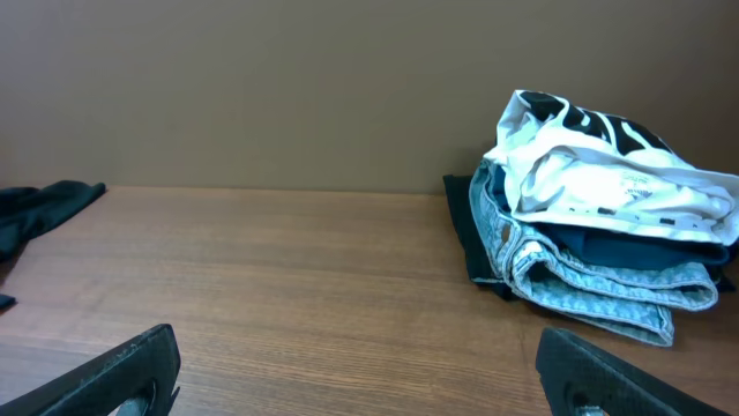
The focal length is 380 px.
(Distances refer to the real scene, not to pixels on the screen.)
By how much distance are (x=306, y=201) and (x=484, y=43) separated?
14.07 inches

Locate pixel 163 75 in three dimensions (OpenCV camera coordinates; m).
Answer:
(-0.330, -0.215, 0.606)

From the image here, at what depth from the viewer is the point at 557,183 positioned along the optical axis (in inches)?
13.85

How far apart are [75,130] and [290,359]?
0.653 m

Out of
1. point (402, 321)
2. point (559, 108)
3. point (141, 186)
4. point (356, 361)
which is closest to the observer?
point (356, 361)

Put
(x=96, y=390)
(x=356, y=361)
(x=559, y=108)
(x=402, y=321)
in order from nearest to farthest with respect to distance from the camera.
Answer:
(x=96, y=390) < (x=356, y=361) < (x=402, y=321) < (x=559, y=108)

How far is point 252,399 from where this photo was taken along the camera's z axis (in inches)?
11.58

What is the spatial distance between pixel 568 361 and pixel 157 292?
445 millimetres

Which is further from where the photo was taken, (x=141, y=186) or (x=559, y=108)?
(x=141, y=186)

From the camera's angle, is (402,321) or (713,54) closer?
(402,321)

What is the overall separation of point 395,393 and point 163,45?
1.965ft

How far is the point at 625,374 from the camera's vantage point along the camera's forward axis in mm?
67

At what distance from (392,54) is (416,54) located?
3.4 centimetres

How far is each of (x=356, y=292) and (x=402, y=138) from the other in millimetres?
281

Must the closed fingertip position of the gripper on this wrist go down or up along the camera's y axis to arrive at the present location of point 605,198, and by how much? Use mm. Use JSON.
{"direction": "up", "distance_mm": 43}

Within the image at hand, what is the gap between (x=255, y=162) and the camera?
65.7 cm

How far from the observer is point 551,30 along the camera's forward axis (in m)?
0.484

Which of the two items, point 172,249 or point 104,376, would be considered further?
point 172,249

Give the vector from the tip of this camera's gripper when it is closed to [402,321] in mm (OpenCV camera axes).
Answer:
(36, 77, 270)

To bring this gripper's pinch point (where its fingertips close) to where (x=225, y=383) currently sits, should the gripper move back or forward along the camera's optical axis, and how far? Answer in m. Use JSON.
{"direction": "forward", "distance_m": 0.214}

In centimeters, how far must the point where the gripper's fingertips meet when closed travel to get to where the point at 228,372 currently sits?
27.4

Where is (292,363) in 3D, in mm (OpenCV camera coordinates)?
(-63, 136, 324)

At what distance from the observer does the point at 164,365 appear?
0.088 meters

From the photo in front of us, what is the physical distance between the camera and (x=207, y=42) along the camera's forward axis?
0.567 metres

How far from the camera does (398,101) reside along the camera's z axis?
0.563m

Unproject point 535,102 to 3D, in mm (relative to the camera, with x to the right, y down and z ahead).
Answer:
(193, -119, 423)

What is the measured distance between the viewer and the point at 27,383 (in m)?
0.317
